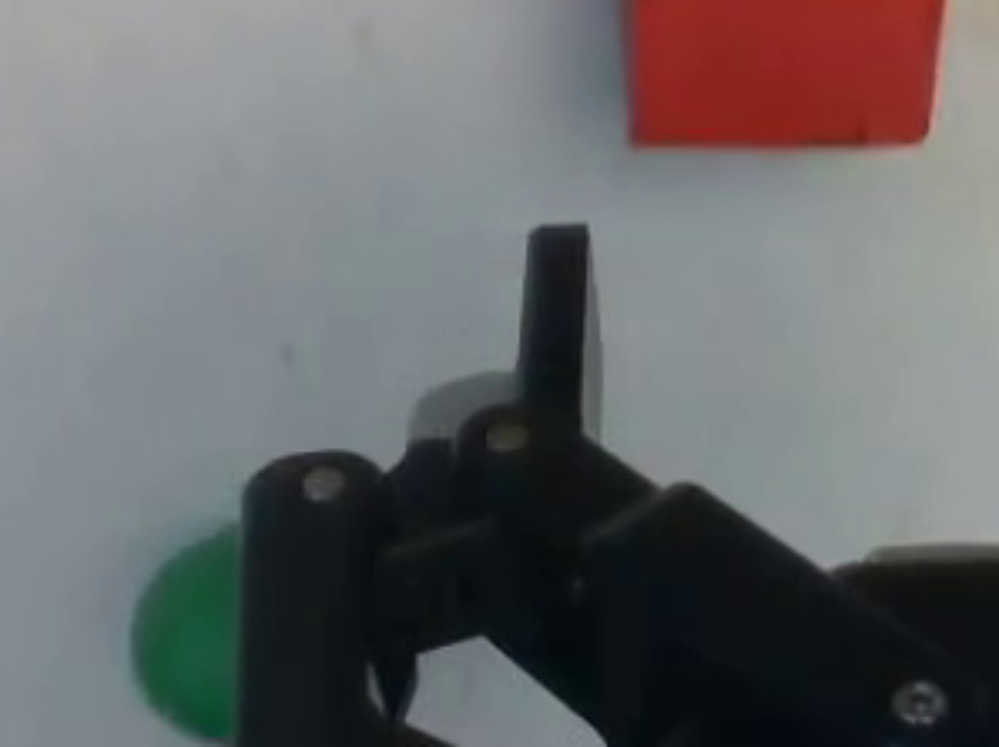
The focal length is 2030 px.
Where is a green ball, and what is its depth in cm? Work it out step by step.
Location: (182, 644)
Opposite edges: (182, 727), (187, 546)
Apparent size = √((187 - 182)² + (727 - 546)²) = 181 px
Real size ≈ 3.7 cm
Distance from the camera = focal length · real size / apparent size = 2030 · 3.7 / 181 = 41.5 cm
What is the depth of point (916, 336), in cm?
40.9
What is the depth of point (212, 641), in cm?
40.4
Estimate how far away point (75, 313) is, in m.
0.394
